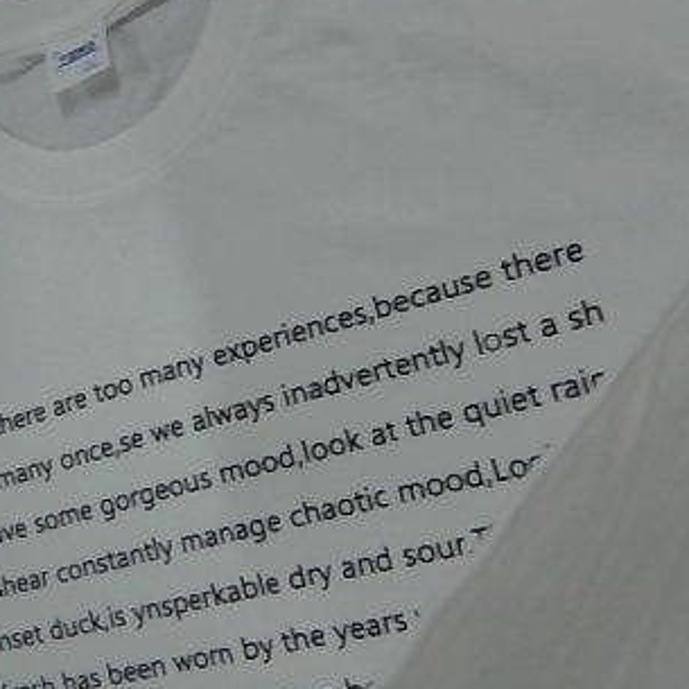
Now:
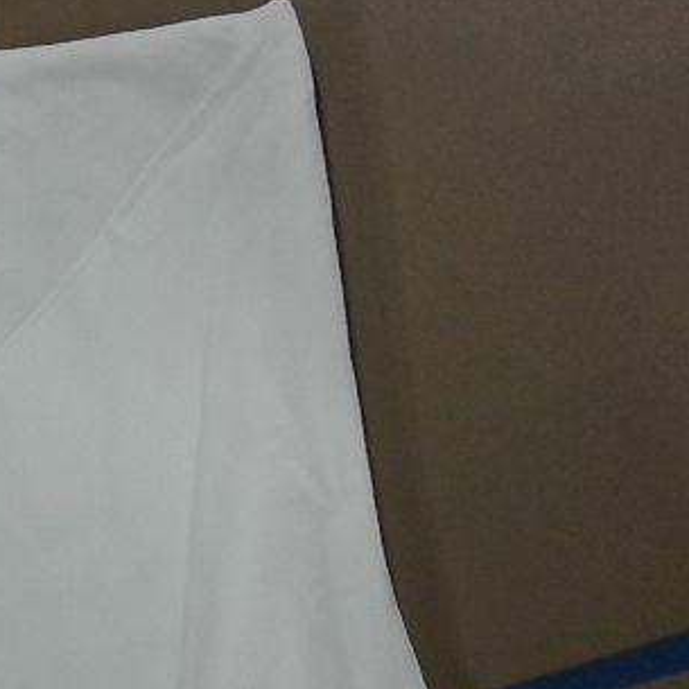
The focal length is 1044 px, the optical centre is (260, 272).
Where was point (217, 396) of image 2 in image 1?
[658, 152]
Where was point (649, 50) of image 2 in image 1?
out of view
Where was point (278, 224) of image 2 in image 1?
out of view
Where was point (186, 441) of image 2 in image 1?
[619, 196]
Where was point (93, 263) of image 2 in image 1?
[521, 23]
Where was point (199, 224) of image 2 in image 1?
out of view
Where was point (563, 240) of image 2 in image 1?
out of view
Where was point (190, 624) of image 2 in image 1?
[618, 366]
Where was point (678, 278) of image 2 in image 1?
out of view
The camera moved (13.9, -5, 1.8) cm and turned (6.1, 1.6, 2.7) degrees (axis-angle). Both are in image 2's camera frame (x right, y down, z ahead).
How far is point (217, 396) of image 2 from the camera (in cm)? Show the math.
Match in image 1: (658, 152)
Lens distortion: small
With the camera's turn undone = (658, 152) rotated by (-6.1, -1.6, -2.7) degrees = (619, 247)
Shift in x = 619 - 217 = 402 px
Pixels from centre = 619 - 260 = 359 px
Depth = (focal length * move right - pixels from centre * move ahead) / shift = (1044 * 13.9 - 359 * 1.8) / 402 = (14511.6 - 646.2) / 402 = 13865.4 / 402 = 34.5 cm
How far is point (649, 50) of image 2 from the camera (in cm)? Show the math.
Match in image 1: out of view, so can't triangulate
Estimated depth ≈ 30.9 cm
